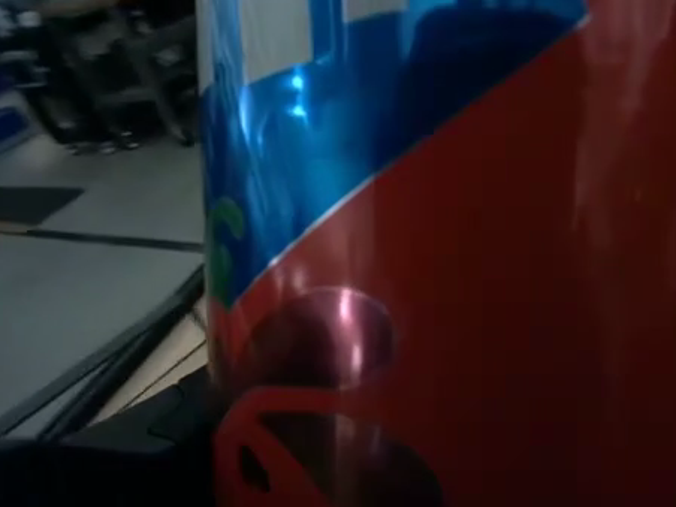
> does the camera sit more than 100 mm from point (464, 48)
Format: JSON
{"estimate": false}
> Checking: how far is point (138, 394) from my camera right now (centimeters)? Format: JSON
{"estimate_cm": 46}
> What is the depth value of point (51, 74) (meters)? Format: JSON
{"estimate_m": 3.50}
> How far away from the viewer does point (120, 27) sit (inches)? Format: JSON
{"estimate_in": 126}
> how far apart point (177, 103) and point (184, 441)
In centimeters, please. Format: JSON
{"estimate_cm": 395}
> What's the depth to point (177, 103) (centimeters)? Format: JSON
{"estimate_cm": 368}
